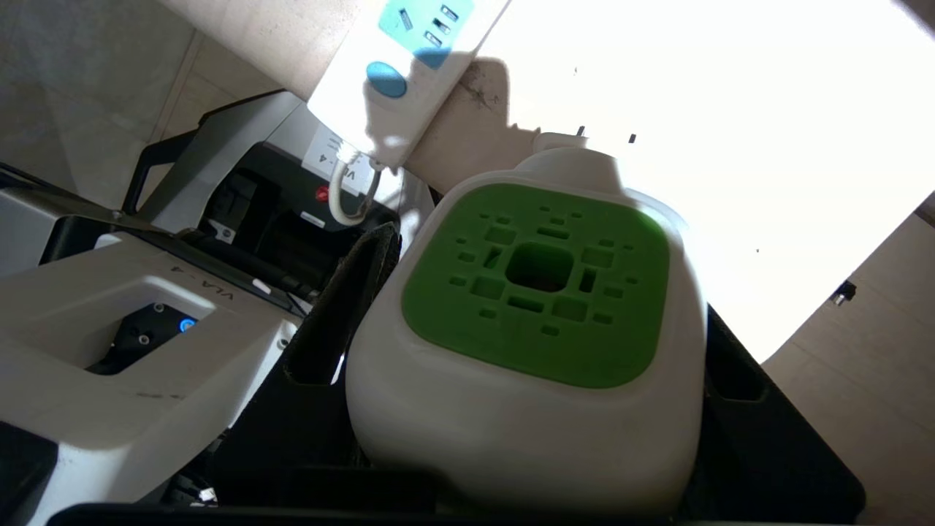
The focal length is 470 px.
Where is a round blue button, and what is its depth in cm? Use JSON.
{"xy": [384, 77], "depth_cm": 19.9}
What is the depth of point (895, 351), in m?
1.139
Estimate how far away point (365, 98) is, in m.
0.203
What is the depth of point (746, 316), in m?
0.269
